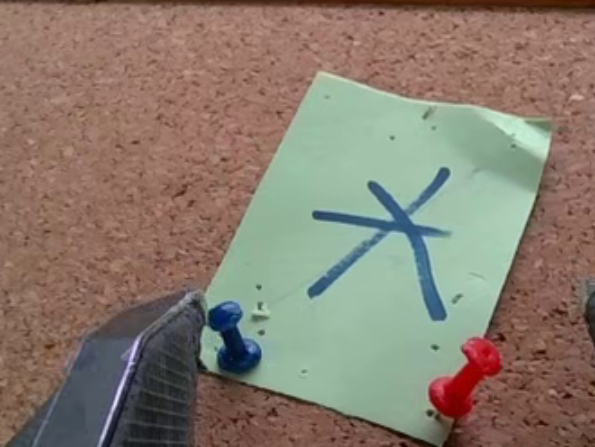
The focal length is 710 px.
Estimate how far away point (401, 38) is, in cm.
17.6
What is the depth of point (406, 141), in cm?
15.0
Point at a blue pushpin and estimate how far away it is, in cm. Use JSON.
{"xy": [231, 339], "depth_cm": 12.1}
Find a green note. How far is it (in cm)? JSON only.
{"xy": [390, 253], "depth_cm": 13.3}
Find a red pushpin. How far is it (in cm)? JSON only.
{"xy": [460, 381], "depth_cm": 10.4}
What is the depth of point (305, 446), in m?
0.11
